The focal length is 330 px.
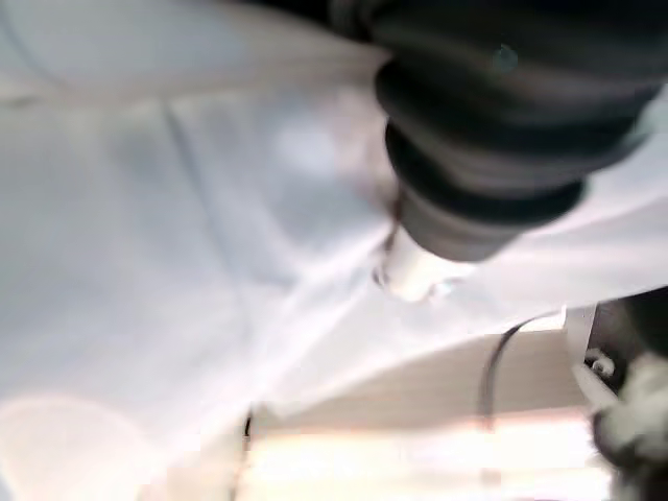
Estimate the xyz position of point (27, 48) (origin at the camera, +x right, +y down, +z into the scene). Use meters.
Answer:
(-0.061, -0.043, 0.062)

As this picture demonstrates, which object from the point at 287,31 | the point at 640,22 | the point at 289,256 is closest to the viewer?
the point at 640,22

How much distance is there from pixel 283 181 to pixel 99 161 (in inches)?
1.69

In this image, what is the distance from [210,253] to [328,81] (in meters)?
0.05

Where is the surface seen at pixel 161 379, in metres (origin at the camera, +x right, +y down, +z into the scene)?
(-0.050, 0.031, 0.091)

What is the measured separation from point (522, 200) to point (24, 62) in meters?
0.10

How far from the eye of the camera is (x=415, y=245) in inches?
3.60

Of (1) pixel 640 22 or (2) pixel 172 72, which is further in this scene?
(2) pixel 172 72

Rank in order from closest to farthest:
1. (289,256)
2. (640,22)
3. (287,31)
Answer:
(640,22) → (287,31) → (289,256)

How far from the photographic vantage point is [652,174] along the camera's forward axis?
0.09m

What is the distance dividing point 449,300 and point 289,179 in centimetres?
7.6

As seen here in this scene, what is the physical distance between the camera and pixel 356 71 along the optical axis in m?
0.07

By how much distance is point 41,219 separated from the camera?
78 millimetres

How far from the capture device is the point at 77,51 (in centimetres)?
6.7

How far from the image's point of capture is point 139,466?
106mm

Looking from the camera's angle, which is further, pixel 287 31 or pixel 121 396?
pixel 121 396

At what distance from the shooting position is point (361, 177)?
0.270 feet

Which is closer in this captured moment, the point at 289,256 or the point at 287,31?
the point at 287,31

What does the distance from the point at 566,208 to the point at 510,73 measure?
0.109 ft

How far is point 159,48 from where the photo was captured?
6.6cm

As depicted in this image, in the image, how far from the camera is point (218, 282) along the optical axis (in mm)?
87

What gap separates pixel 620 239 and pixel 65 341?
0.16m

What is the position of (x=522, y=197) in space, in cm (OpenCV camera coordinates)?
(3.8, -1.5, 6.9)
